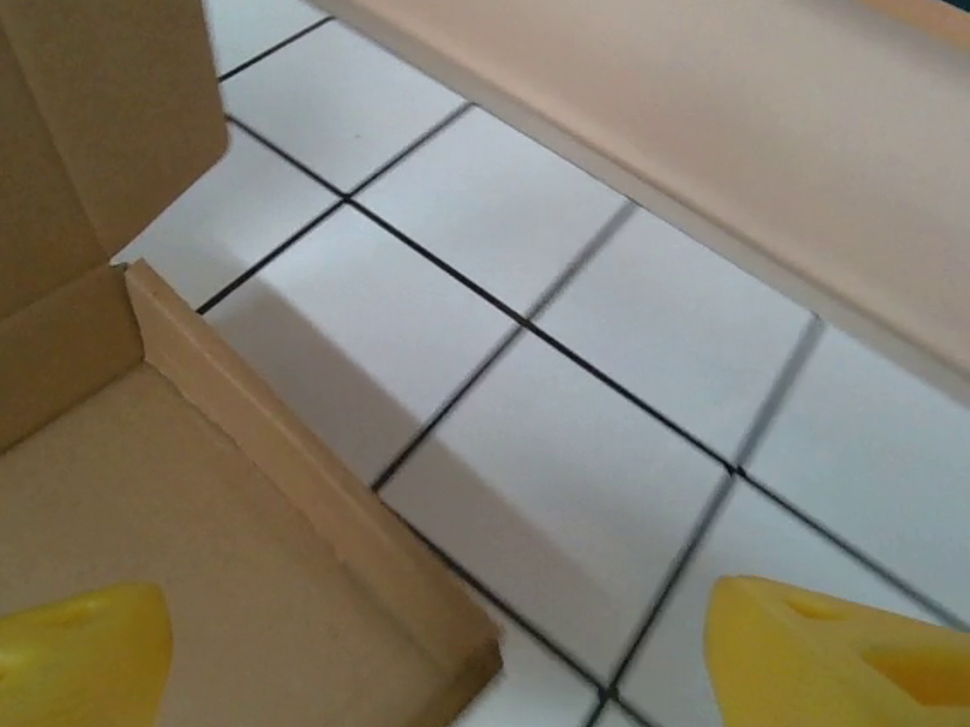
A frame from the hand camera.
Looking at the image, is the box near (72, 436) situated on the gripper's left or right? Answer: Left.
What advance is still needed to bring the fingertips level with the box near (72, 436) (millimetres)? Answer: About 130 millimetres along the axis.
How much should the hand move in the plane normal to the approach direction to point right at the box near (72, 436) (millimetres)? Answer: You'd move 124 millimetres left and 54 millimetres down.
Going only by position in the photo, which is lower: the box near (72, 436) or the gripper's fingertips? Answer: In the photo, the gripper's fingertips appear lower than the box near (72, 436).
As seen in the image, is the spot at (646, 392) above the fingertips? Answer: Yes.
